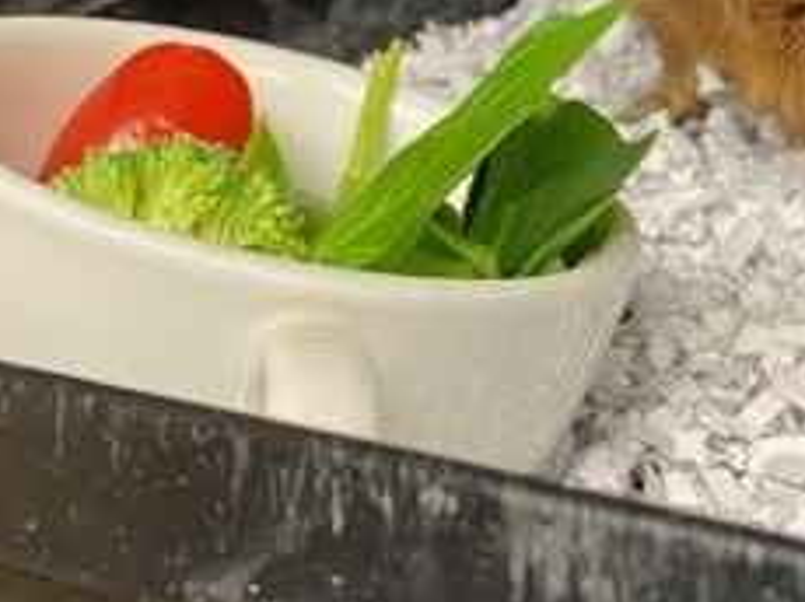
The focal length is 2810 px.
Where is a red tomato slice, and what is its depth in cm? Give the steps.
Pixel: (155, 103)
Opposite edges: (50, 145), (246, 82)
Size in the image = √((246 − 50)² + (145 − 82)²) = 206 px
Real size ≈ 3.2 cm
Depth = focal length × real size ÷ size in the image = 2810 × 3.2 ÷ 206 = 43.7 cm
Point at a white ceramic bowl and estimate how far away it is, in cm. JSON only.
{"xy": [187, 288], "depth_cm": 36.5}
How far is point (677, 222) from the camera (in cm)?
49.0
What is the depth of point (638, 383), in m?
0.44
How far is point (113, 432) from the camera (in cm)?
31.4
